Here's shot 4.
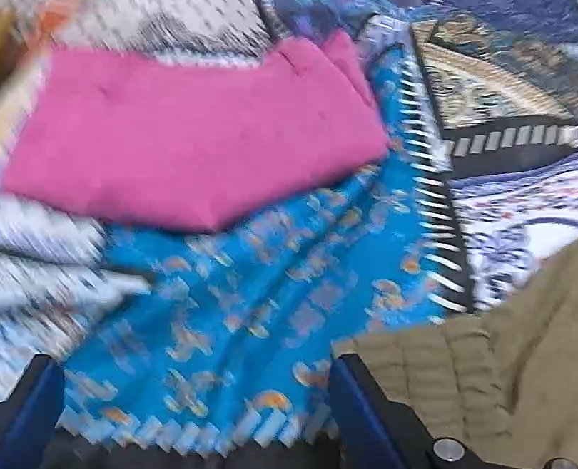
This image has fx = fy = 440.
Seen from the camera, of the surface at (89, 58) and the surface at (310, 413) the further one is the surface at (89, 58).
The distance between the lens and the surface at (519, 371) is 5.1 in.
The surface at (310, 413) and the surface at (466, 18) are 11.6 in apart.
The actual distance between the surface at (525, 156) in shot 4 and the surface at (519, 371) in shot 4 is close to 5.4 in.
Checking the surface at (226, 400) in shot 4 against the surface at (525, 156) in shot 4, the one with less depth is the surface at (226, 400) in shot 4.
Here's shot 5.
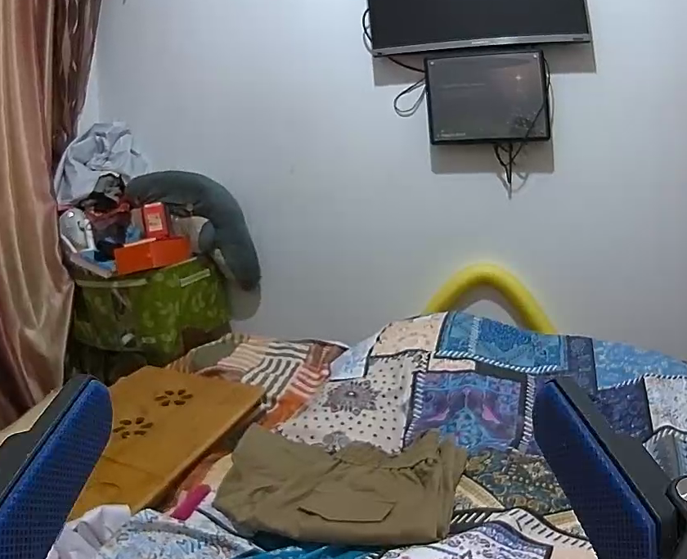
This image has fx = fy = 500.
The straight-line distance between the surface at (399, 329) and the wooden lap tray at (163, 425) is 20.0 in.
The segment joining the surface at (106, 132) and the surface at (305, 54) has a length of 37.7 in.
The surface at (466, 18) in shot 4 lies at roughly 11.3 in from the camera.
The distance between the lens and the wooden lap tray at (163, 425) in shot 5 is 34.4 in.
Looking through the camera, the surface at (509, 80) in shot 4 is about 9.7 in away.
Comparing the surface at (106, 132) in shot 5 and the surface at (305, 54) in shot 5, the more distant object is the surface at (106, 132) in shot 5.
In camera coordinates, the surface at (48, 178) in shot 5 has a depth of 69.0 in.
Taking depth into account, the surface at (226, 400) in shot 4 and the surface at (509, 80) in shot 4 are 9.9 in apart.
